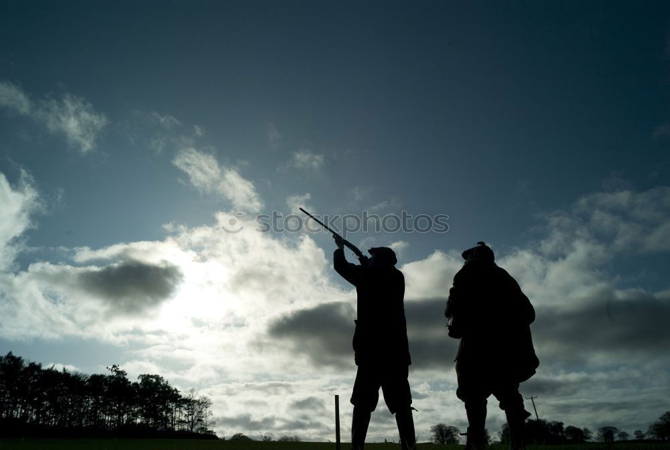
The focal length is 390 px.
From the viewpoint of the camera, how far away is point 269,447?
66.7 ft

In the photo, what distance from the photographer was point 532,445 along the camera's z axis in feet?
24.8

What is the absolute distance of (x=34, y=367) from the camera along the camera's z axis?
7131cm

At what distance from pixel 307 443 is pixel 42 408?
7317 cm

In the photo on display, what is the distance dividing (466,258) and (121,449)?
18354mm

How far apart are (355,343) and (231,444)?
2392 cm

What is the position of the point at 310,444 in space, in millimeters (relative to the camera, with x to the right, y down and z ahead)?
(-1719, 15428, 27094)

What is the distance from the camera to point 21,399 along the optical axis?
69.8 meters

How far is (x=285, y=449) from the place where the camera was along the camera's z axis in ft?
60.4

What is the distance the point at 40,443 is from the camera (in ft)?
68.9

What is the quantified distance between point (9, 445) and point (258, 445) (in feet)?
39.4

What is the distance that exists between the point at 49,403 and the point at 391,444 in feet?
268

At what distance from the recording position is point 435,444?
2614 cm

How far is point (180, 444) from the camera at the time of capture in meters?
22.5

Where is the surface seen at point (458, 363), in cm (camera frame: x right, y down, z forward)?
(159, 178, 496)

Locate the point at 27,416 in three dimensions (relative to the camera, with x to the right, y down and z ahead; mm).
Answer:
(-58197, 36238, 73000)

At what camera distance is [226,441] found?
31.7 meters
